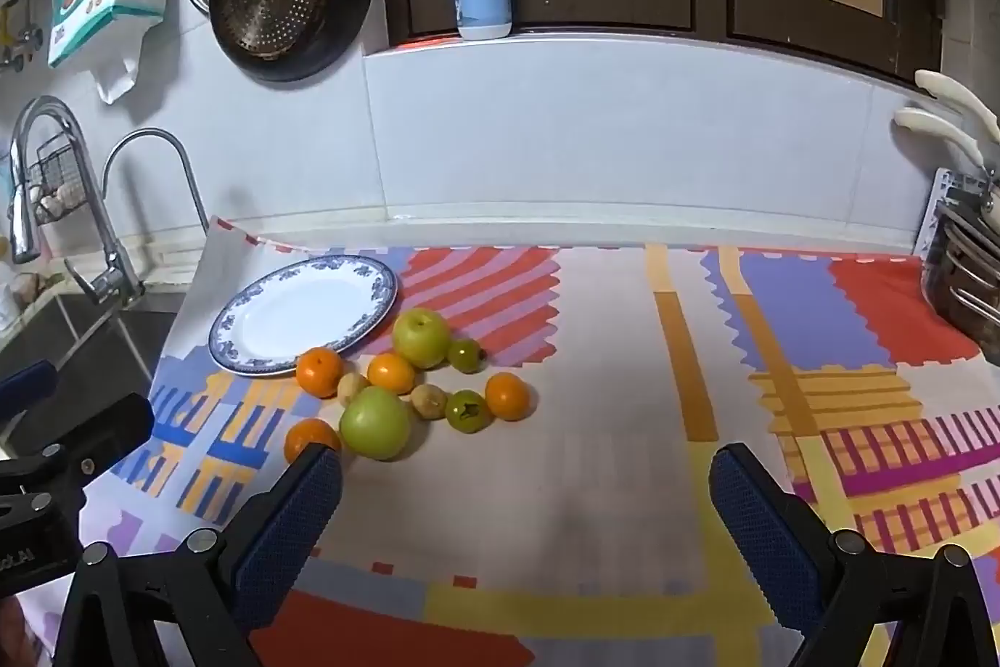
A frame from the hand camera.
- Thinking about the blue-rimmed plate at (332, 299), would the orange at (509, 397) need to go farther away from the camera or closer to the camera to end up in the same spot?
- Farther.
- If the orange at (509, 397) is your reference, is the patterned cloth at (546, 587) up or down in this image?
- Down.
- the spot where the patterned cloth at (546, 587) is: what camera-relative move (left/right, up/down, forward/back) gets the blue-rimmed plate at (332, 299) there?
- 22.6 centimetres right, 16.6 centimetres down and 24.8 centimetres back.
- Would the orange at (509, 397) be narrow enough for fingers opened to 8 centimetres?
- Yes.
